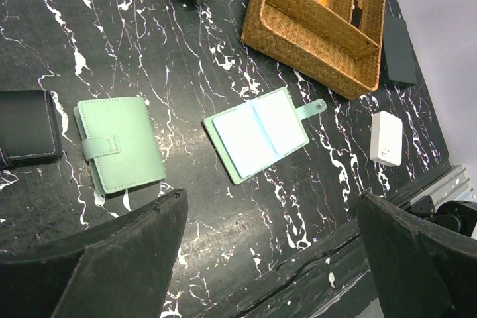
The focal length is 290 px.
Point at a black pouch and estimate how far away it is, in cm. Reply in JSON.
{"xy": [26, 126], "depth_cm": 28.1}
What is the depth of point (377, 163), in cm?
58.4
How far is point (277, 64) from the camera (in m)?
0.490
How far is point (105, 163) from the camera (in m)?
0.307
